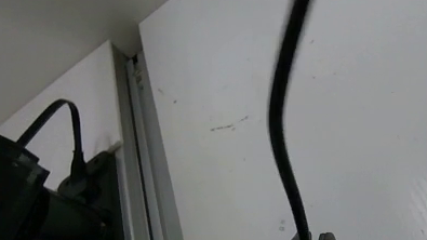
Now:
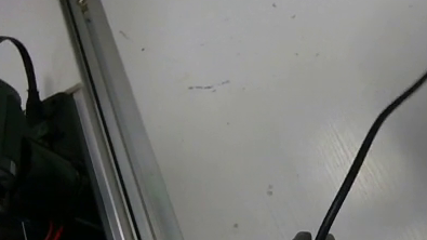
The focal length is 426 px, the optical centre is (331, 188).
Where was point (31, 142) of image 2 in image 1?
[55, 196]
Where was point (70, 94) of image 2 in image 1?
[112, 153]
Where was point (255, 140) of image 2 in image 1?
[270, 173]
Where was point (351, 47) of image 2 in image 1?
[370, 57]
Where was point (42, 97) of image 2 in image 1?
[88, 158]
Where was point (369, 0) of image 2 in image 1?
[388, 6]
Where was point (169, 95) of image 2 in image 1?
[193, 141]
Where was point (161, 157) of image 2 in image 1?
[182, 203]
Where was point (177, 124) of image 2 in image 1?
[199, 168]
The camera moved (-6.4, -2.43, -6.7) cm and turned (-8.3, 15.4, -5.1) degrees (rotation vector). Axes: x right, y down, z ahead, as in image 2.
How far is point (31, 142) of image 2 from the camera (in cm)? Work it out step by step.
Same point in image 1: (55, 196)
Lens distortion: too large to triangulate
Depth ~ 32.8 cm
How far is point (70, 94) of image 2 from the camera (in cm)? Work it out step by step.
Same point in image 1: (112, 153)
Lens distortion: small
Corrected for the turn = (112, 153) rotated by (8.3, -15.4, 5.1) degrees = (-63, 45)
Parallax in x = -63 - 70 = -133 px
Pixels from centre = -63 - 331 = -394 px
Depth = (focal length * move right - pixels from centre * move ahead) / parallax = (426 * (-6.4) - (-394) * (-6.7)) / (-133) = (-2726.4 - 2639.8) / (-133) = -5366.2 / (-133) = 40.3 cm
